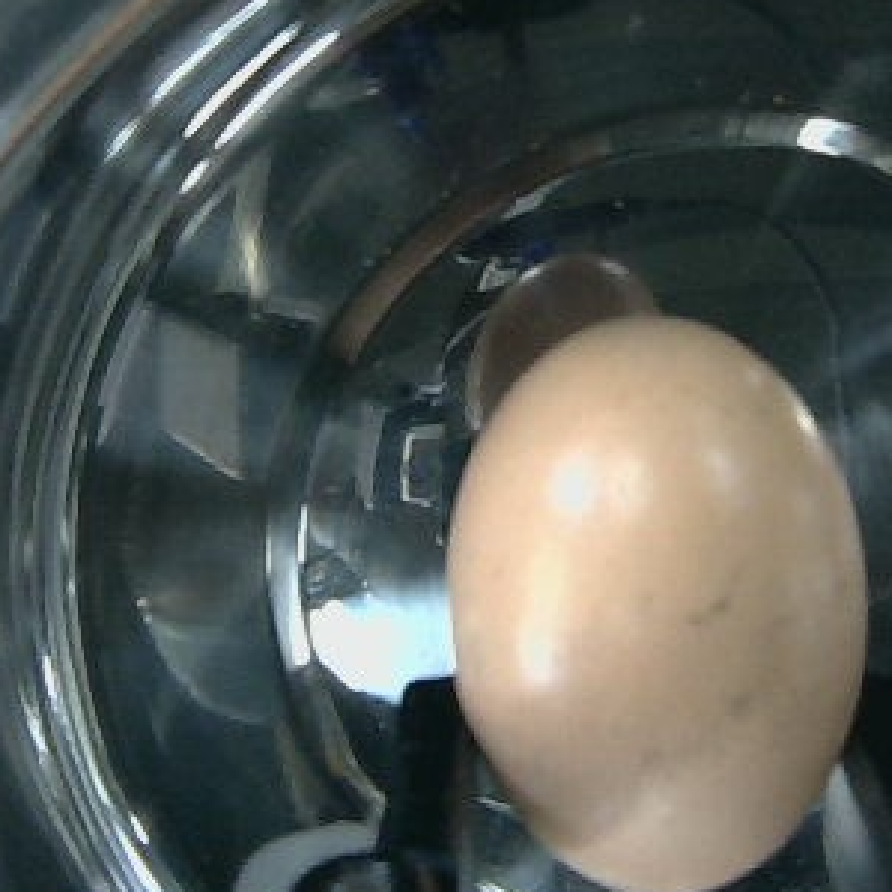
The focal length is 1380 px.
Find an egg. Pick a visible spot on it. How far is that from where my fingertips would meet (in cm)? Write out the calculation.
Where the fingertips would meet: at (648, 762), depth ≈ 16.0 cm
Egg: at (657, 559), depth ≈ 13.7 cm
Forward = object depth − fingertip depth = 13.7 − 16.0 = -2.3 cm
Right of the fingertips ≈ -0.1 cm
Down from the fingertips ≈ -2.9 cm
Total distance = √(forward² + right² + down²) = √((-2.3)² + (-0.1)² + (-2.9)²) = 3.7 cm
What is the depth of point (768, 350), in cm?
22.8
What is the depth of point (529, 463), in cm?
14.6
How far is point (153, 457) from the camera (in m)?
0.206
